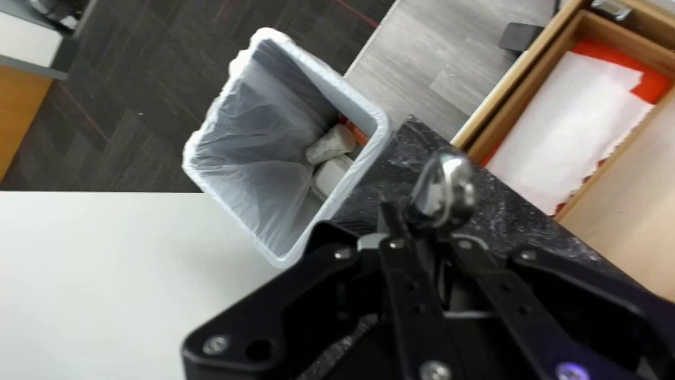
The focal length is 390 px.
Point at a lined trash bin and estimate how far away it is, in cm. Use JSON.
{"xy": [253, 142], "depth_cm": 96.5}
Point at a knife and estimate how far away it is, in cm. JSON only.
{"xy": [443, 189], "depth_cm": 12.8}
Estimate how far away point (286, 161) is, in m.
1.073
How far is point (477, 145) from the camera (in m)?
0.569
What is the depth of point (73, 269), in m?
0.752
